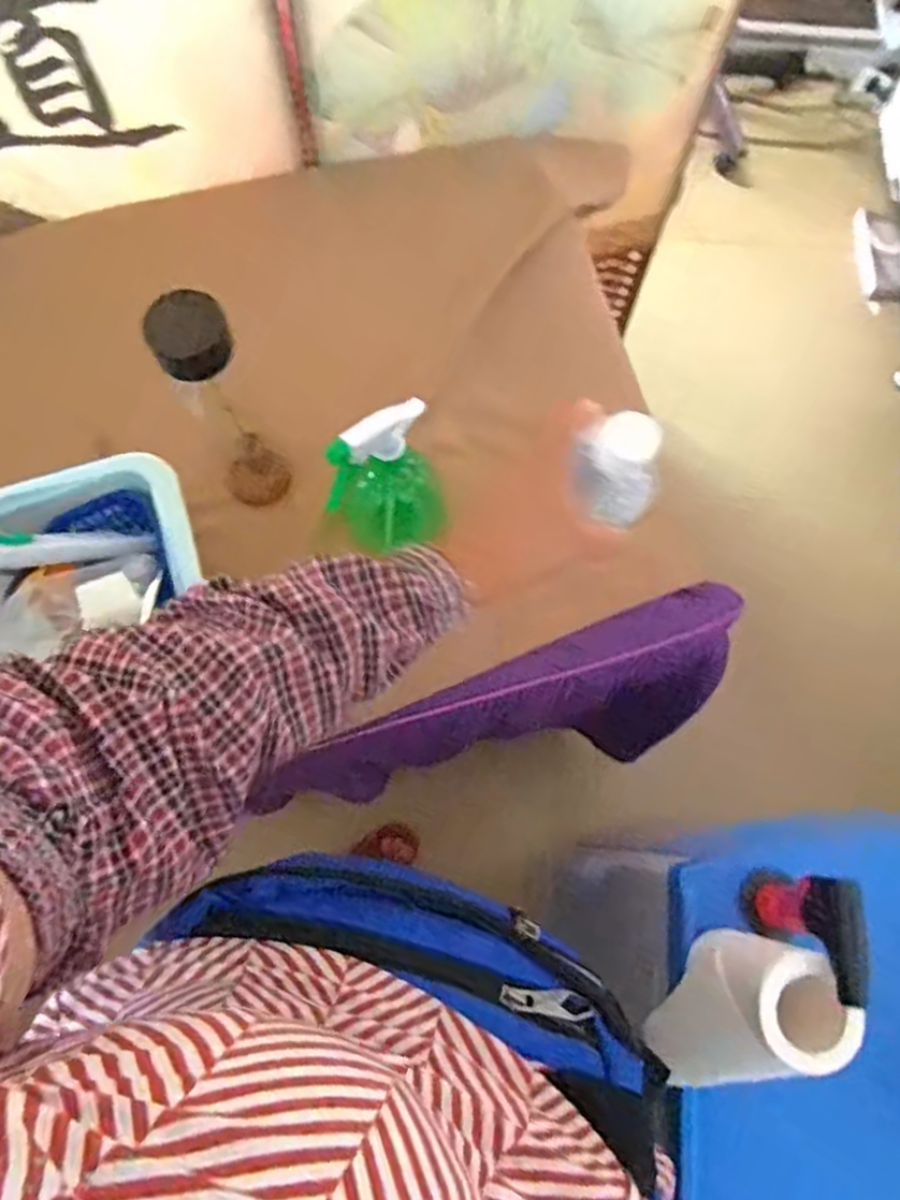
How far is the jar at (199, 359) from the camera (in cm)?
61.3
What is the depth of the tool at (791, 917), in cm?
49.0
